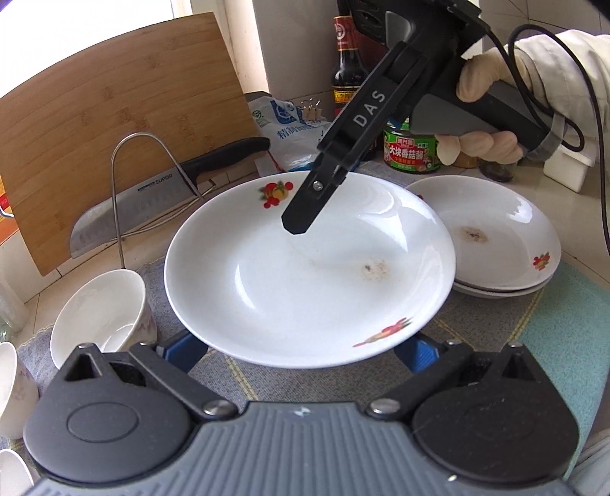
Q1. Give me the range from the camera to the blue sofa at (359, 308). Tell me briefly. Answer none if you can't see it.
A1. none

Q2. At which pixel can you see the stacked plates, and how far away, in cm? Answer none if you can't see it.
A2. (507, 244), 23.8 cm

